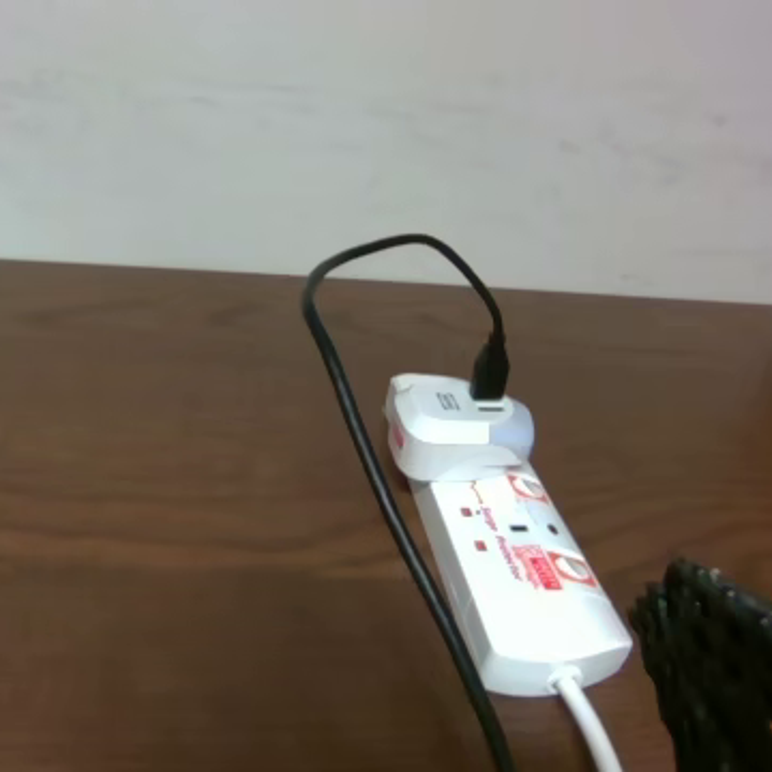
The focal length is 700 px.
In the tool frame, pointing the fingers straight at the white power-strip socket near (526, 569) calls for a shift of 4.1 in to the right and 5.0 in down.
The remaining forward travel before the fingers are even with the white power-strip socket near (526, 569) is 6.6 in.
